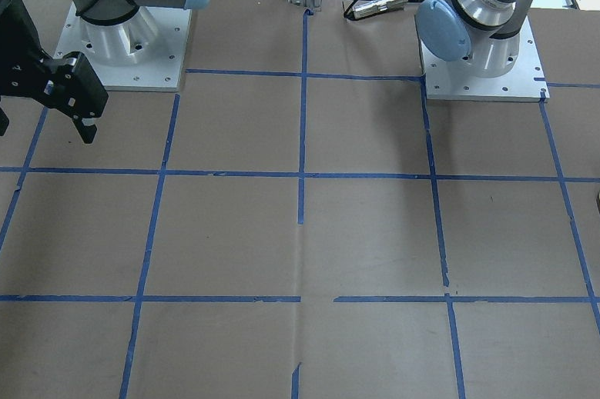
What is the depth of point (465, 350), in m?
0.824
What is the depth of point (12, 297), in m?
0.832
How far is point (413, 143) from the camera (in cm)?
102.2
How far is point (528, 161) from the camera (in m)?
1.010
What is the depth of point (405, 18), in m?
1.184
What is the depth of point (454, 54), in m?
0.911
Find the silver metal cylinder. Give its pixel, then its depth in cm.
(365, 9), 116.9 cm
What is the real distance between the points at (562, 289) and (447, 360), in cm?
23.5
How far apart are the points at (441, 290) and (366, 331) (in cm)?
14.4
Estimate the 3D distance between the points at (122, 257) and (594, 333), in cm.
76.6
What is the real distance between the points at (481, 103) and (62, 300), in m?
0.839
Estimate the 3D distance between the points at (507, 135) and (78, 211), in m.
0.794
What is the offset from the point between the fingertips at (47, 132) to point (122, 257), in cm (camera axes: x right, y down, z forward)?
-5.0, 15.2, 31.2
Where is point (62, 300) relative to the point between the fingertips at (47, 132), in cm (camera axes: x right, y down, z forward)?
-12.7, 21.8, 27.4
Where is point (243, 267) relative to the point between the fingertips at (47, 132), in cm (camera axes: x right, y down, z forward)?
14.8, 17.0, 31.1
